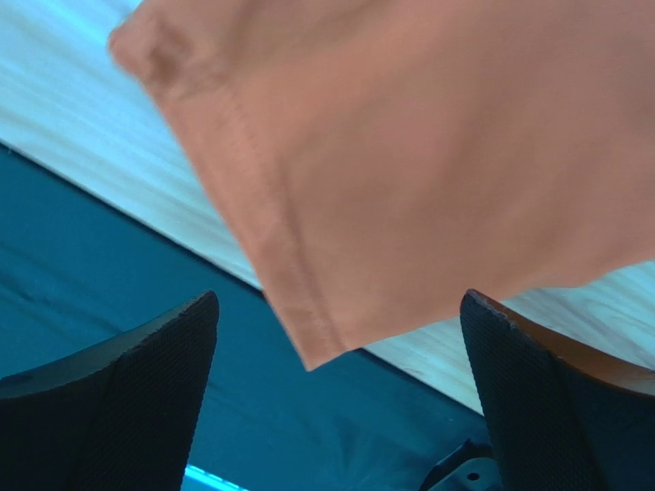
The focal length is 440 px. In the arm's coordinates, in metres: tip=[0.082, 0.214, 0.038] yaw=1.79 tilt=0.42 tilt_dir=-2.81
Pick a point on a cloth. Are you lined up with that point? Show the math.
Cloth: pixel (445, 147)
Spot straight below the gripper: (346, 253)
Offset right in the picture ≈ 0.035 m
Offset up in the picture ≈ 0.042 m
Picture right, in the arm's axes = (cos(yaw), sin(yaw)) = (cos(1.79), sin(1.79)) = (-0.217, 0.976)
Picture up, in the arm's axes = (-sin(yaw), cos(yaw)) = (-0.976, -0.217)
Move = offset right · picture right + offset up · picture up = 0.035 · (-0.217, 0.976) + 0.042 · (-0.976, -0.217) = (-0.049, 0.025) m
Goal = tip + move = (0.082, 0.214) + (-0.049, 0.025) = (0.033, 0.239) m
Distance to move = √((-0.049)² + 0.025²) = 0.055 m
Lined up (within 0.02 m)? 0.055 ≥ 0.02, so no
